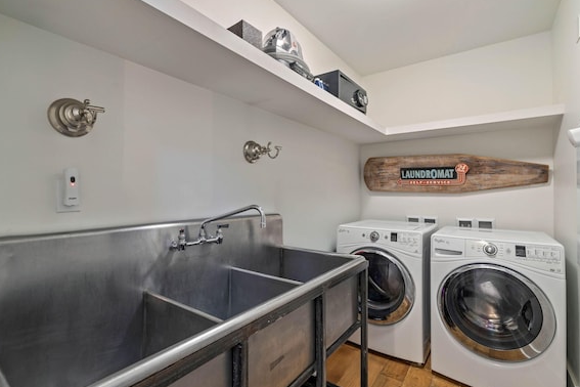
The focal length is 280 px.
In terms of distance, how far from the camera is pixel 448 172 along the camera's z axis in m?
2.70

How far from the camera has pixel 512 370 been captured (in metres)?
1.75

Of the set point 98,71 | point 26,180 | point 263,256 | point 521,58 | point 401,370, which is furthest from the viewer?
point 521,58

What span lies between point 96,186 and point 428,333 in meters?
2.50

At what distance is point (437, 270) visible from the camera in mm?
2009

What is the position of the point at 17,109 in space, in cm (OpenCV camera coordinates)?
(-86, -27, 86)

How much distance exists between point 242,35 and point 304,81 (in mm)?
361

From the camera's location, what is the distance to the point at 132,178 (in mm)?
1149

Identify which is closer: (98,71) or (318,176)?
(98,71)

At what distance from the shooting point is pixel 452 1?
6.39 ft

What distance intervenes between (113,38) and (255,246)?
116 cm

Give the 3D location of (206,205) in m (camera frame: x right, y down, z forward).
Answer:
(-0.43, 0.06, 1.44)

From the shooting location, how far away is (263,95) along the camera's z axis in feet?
4.99

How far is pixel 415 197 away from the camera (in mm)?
2883

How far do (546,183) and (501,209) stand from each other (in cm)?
36

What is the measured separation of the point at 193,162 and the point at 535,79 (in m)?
2.83

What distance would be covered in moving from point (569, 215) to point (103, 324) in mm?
2612

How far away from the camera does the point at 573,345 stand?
1751 mm

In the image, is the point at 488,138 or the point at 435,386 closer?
the point at 435,386

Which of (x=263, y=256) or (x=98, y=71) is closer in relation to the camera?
(x=98, y=71)

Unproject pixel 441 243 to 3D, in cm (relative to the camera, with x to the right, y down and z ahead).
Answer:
(106, 35, 200)

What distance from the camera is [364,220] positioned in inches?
119

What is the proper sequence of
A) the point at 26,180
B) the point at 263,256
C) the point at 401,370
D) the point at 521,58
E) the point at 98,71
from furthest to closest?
the point at 521,58 → the point at 401,370 → the point at 263,256 → the point at 98,71 → the point at 26,180
